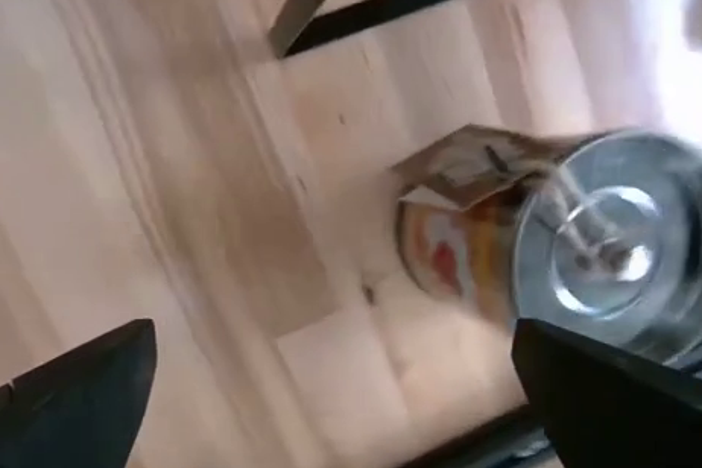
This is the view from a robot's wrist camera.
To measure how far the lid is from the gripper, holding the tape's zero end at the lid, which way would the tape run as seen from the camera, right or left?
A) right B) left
B) left
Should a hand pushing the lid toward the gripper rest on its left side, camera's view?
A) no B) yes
A) no
